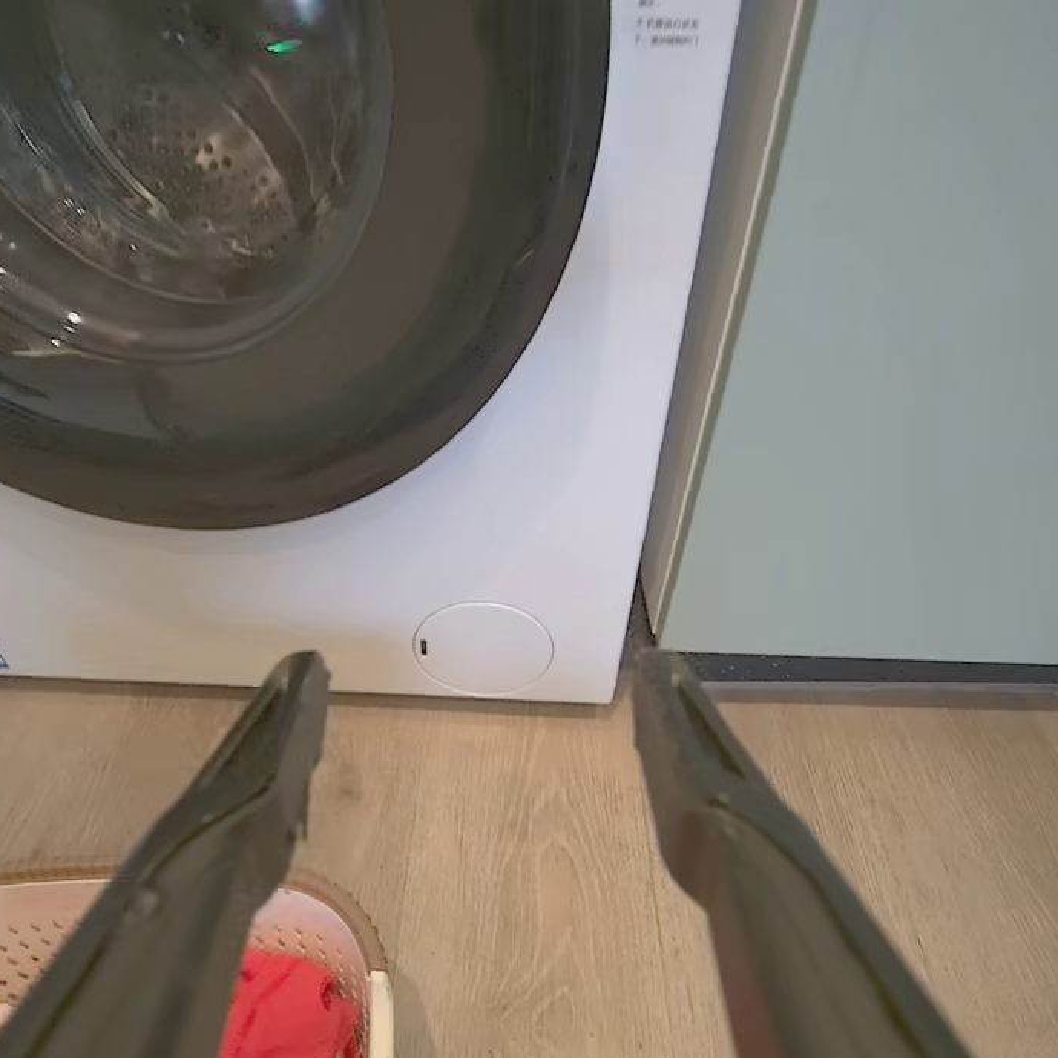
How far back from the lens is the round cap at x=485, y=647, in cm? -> 61.1
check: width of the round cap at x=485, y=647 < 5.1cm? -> nope
